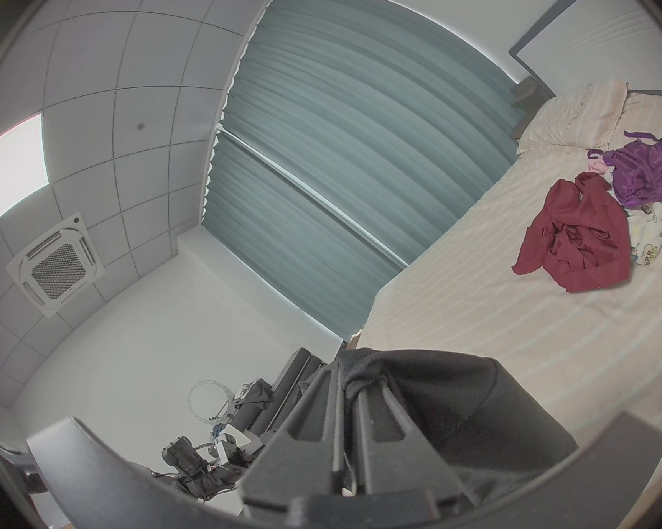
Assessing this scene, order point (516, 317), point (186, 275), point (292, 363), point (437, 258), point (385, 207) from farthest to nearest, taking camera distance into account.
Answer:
point (186, 275)
point (292, 363)
point (385, 207)
point (437, 258)
point (516, 317)

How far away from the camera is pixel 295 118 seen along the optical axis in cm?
153.0

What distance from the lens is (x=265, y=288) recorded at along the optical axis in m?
2.77

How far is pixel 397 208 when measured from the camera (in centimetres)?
161.1

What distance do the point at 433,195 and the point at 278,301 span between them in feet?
7.57

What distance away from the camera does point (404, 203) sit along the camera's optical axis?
1.56m

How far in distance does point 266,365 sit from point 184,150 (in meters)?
2.76

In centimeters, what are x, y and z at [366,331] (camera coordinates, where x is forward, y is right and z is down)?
(131.9, 24.5, 46.6)

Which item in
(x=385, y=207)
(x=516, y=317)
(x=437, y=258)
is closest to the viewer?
(x=516, y=317)

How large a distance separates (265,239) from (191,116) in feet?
5.39

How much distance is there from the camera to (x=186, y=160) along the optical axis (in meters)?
1.85

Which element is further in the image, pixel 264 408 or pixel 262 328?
pixel 262 328

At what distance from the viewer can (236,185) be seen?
2183mm

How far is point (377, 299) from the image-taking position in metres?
1.61

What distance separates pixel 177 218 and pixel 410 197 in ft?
9.54

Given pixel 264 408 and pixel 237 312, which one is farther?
pixel 237 312

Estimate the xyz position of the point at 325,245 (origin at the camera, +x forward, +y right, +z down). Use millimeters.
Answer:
(2107, -55, -205)

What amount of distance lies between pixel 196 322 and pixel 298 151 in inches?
95.33

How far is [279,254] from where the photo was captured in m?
2.46

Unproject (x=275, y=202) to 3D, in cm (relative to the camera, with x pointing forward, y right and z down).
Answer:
(208.7, -61.4, -67.4)

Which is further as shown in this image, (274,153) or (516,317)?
(274,153)

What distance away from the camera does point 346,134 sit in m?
1.46

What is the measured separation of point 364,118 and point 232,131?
1.49m
